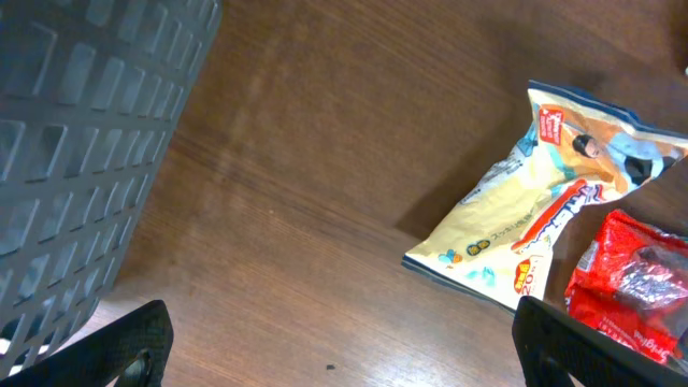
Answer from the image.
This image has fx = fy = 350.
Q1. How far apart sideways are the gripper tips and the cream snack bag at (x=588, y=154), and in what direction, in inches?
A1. right 6.6 inches

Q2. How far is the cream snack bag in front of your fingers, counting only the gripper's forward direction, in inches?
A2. 6.1 inches

